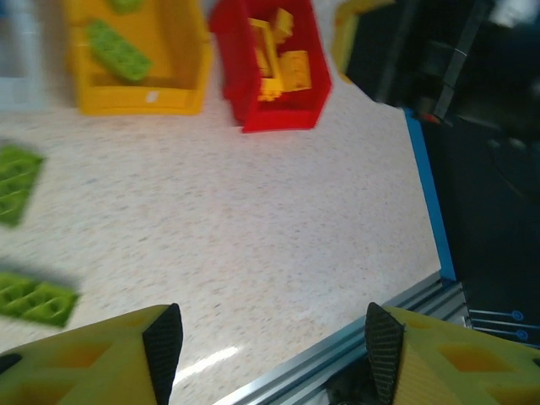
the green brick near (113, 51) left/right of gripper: left
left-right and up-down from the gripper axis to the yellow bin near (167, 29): 0.124m left, 0.079m up
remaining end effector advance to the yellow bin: 0.349m
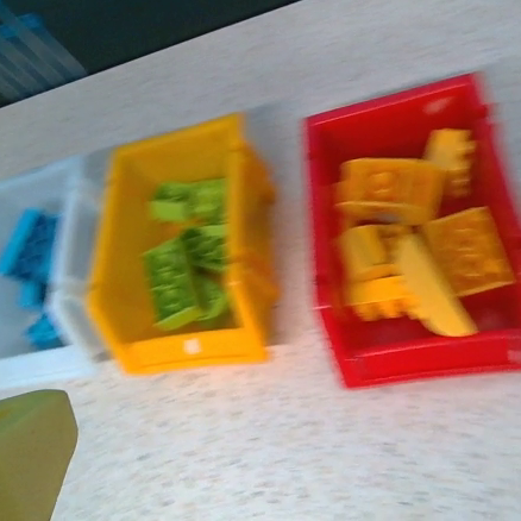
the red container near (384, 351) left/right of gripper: right
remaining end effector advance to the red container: 0.149m
